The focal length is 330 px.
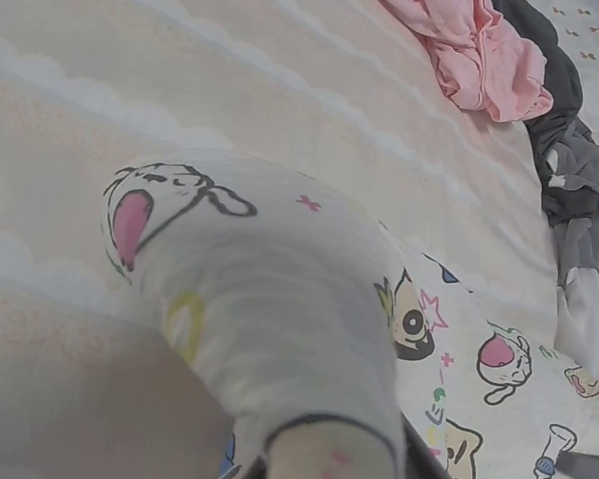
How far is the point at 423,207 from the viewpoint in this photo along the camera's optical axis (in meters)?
0.234

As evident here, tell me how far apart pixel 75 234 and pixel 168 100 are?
76 mm

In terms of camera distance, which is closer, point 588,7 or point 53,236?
point 53,236

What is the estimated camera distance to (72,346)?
10.7 centimetres

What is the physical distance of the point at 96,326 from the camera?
11.4 centimetres

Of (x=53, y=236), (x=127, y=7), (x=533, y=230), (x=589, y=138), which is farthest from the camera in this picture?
(x=589, y=138)

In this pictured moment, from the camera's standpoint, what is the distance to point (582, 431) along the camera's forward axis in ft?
0.416

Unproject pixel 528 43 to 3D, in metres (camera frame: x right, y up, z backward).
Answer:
(0.265, 0.234, -0.296)

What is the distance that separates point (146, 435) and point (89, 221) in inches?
3.27

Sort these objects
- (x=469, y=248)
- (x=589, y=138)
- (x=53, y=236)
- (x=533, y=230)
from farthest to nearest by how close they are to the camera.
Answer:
(x=589, y=138), (x=533, y=230), (x=469, y=248), (x=53, y=236)

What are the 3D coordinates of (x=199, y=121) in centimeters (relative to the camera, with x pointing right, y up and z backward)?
(-5.0, 5.7, -15.7)

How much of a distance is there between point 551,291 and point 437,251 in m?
0.221

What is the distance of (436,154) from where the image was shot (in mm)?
267

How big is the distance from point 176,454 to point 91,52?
7.08 inches

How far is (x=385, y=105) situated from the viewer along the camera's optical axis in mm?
246

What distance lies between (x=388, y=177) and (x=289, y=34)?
124 mm

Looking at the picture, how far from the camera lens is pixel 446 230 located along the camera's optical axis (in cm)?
24.1

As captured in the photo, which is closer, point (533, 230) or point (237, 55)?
point (237, 55)

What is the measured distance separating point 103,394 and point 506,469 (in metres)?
0.180

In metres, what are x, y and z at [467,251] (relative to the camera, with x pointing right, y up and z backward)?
(0.137, -0.011, -0.250)

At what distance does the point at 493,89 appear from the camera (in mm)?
308

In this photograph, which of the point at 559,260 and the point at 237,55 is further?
the point at 559,260

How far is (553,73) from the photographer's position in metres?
0.372
